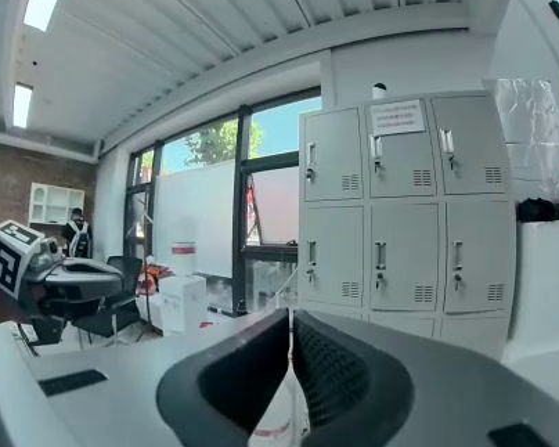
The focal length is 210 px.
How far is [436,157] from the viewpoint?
69.6 cm

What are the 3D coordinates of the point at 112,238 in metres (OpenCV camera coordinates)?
(-3.022, 0.315, 3.257)

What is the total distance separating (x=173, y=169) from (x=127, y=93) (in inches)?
49.09

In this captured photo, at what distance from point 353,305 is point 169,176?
2.952 meters

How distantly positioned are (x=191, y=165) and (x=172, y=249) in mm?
1422

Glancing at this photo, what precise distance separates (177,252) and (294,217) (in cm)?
106.5

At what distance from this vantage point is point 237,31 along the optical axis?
1432 mm

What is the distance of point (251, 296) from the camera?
2.183 meters

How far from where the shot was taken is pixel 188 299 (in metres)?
1.660

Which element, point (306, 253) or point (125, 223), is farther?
point (125, 223)

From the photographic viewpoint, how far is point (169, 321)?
1.661 meters

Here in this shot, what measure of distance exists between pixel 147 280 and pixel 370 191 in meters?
2.507

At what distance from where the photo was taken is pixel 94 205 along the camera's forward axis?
12.008 feet

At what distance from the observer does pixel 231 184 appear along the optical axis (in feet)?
7.308

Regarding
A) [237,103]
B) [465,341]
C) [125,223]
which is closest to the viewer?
[465,341]

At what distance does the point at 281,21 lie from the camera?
1338mm

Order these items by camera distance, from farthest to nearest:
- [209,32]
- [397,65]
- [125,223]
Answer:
[125,223]
[209,32]
[397,65]

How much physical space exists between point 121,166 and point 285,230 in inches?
137.61

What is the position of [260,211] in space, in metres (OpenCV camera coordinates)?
(-0.192, -0.126, 2.130)

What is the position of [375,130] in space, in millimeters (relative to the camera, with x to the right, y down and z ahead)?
(423, -406, 814)

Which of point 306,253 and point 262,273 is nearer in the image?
point 306,253

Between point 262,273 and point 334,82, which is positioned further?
point 262,273

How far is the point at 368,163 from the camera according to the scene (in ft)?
2.724
